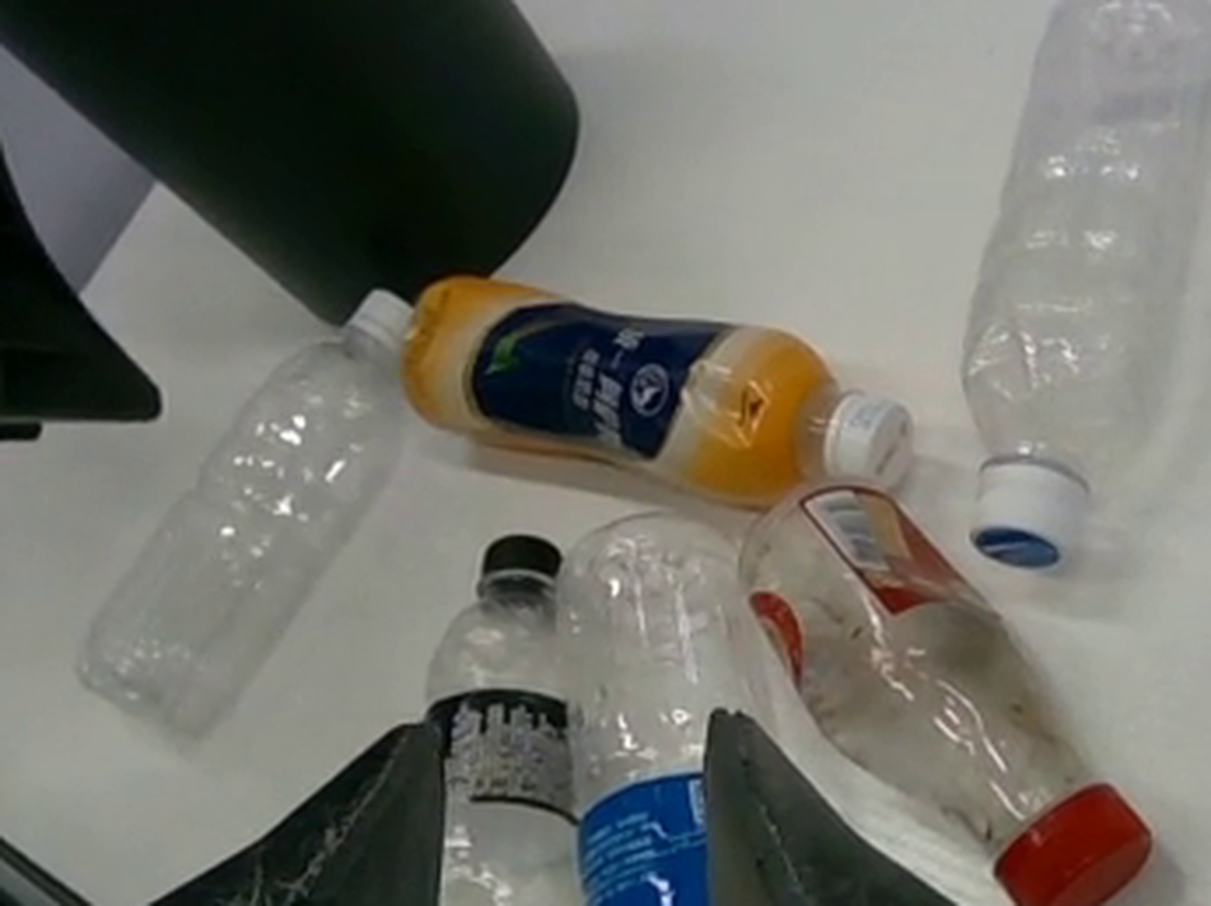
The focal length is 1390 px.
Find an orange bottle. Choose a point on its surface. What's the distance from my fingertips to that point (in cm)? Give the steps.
Where the fingertips would meet: pixel (574, 736), depth ≈ 14.9 cm
Orange bottle: pixel (736, 414), depth ≈ 45.9 cm
Ahead = object depth - fingertip depth = 45.9 - 14.9 = 31.0 cm
Right of the fingertips ≈ 4.3 cm
Down from the fingertips ≈ -6.6 cm
Distance = √(ahead² + right² + down²) = √(31.0² + 4.3² + (-6.6)²) = 32.0 cm
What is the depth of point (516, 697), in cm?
45.2
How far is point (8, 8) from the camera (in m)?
0.51
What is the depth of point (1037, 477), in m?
0.40
